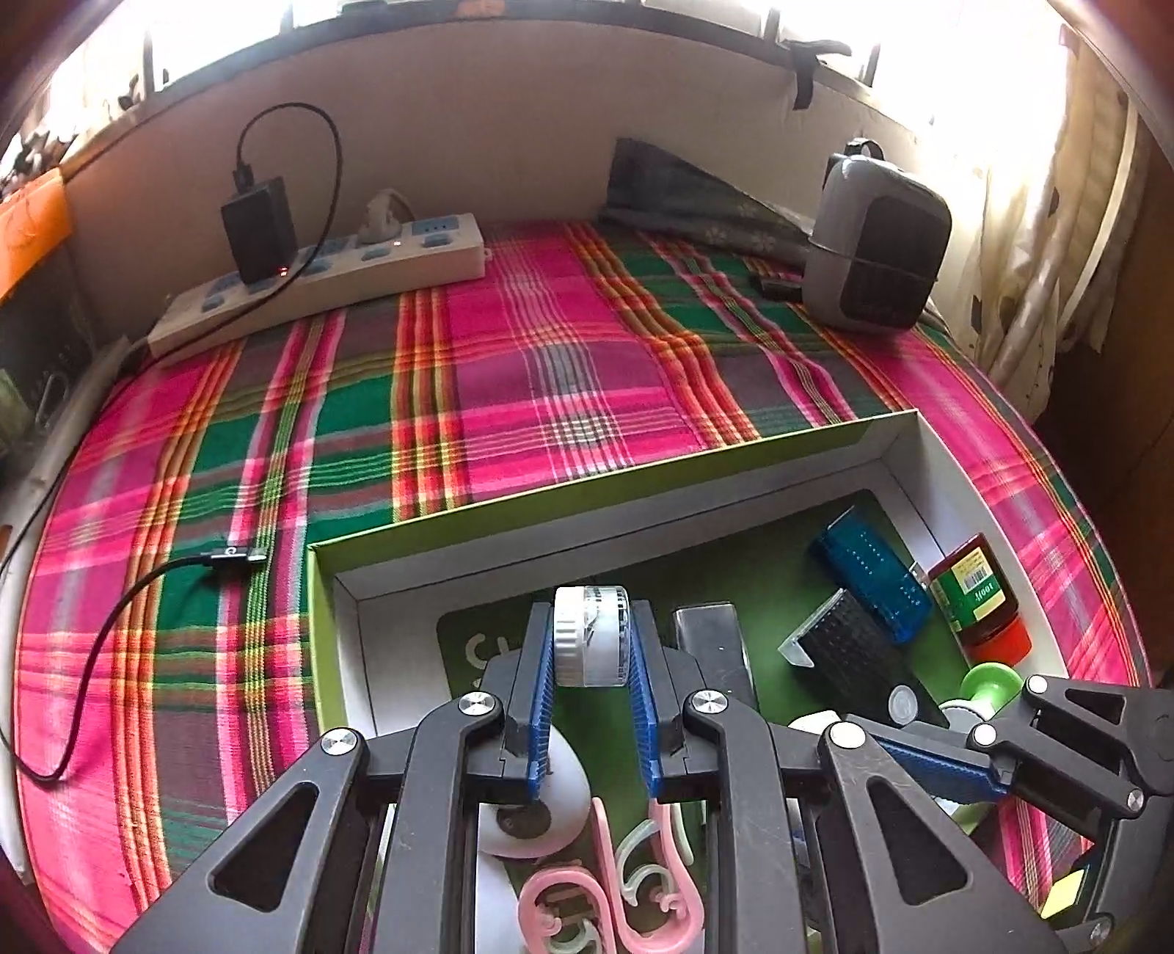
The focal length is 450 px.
grip width for the white round gadget seen at (593, 617):
19 millimeters
Distance (the plaid cloth seen at (593, 352), the white round gadget seen at (593, 617)):
148 millimeters
which nearer the plaid cloth seen at (593, 352) vs the white round gadget seen at (593, 617):
The white round gadget
